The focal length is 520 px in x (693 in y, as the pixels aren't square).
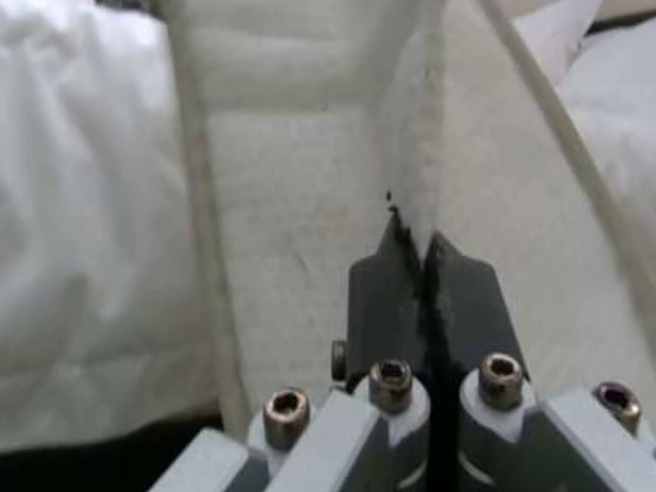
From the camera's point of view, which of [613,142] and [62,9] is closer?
[62,9]

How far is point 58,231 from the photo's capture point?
352 mm

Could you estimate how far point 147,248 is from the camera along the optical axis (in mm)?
366

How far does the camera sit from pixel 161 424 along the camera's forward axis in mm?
428

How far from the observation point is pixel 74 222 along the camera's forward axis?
0.35 m

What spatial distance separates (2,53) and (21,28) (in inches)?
0.70

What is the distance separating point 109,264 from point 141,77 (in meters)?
0.10

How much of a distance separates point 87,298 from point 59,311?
18 millimetres

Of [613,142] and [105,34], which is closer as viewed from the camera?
[105,34]

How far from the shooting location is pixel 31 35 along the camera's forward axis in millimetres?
358

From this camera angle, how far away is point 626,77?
107.9 cm

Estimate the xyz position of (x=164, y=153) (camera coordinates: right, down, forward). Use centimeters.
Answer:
(-11.2, -4.8, 36.8)

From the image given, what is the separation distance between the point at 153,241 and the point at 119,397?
8.6cm

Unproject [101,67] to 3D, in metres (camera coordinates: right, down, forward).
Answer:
(-0.152, -0.091, 0.362)

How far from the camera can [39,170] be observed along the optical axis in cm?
35.2

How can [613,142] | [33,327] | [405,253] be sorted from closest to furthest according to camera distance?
[405,253] < [33,327] < [613,142]

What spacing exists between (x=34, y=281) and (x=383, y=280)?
0.30 m

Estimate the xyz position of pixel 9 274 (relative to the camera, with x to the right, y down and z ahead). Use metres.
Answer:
(-0.203, 0.014, 0.344)

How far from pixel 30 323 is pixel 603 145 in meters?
0.56

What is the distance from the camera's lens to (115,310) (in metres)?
0.36

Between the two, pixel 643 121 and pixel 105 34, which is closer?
pixel 105 34

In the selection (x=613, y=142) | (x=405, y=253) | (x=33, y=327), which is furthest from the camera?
(x=613, y=142)

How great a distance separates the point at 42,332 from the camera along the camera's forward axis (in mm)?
351
